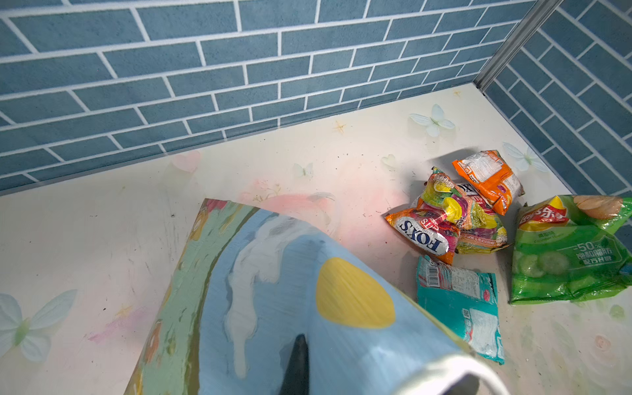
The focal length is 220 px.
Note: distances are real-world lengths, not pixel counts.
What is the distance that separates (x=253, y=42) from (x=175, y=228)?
1.029ft

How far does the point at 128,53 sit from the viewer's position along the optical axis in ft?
0.998

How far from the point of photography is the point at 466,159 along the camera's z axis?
46.0cm

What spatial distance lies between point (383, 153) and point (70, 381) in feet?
2.060

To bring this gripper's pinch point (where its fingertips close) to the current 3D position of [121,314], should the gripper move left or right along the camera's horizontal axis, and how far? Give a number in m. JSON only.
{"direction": "left", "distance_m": 0.273}

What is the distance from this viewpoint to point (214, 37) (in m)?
0.326

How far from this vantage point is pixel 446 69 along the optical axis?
589mm

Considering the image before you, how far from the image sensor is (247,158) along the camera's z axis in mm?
455

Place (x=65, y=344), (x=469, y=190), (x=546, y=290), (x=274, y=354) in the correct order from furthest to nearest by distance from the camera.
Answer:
(x=469, y=190)
(x=546, y=290)
(x=65, y=344)
(x=274, y=354)

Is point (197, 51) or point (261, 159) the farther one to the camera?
point (261, 159)

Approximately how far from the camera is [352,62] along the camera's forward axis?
45.5 cm

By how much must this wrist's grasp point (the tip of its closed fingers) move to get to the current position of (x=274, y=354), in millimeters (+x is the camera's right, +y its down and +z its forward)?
(-14, 6, 4)

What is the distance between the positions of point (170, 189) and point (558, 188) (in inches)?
33.65

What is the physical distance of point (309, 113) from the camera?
528 millimetres

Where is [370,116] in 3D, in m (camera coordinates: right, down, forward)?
(0.156, -0.228, 0.544)

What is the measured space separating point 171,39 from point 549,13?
31.97 inches

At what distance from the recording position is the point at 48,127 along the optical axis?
13.47 inches

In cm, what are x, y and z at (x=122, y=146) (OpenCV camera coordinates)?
(-34.7, -12.3, 41.6)

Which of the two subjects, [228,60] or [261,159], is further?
[261,159]

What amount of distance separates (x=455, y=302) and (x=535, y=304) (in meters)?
0.198

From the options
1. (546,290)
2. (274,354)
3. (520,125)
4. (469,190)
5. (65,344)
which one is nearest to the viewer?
(274,354)

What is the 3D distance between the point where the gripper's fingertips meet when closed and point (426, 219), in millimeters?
358

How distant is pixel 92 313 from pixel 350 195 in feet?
1.486

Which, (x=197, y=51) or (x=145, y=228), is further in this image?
(x=145, y=228)

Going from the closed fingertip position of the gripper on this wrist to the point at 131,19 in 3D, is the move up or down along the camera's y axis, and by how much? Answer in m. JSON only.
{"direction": "up", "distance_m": 0.281}

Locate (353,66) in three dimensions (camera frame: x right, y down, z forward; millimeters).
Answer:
(96, -293, 463)

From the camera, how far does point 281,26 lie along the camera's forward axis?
0.349m
